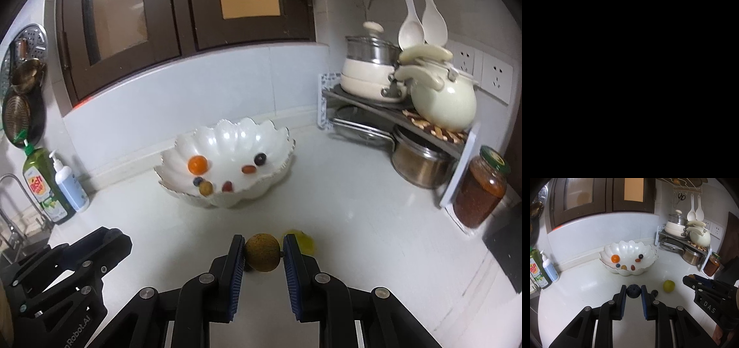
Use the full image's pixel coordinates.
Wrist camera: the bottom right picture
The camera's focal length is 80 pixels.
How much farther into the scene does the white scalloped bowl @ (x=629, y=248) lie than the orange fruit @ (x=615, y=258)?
0.098 m
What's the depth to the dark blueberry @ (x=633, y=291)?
0.110 m
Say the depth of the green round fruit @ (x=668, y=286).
0.266 m
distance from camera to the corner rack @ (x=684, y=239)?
0.422 m
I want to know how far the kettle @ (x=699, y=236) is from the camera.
0.326 m
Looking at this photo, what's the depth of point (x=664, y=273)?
0.376 m
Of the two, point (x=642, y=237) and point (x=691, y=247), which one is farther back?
Point (x=642, y=237)
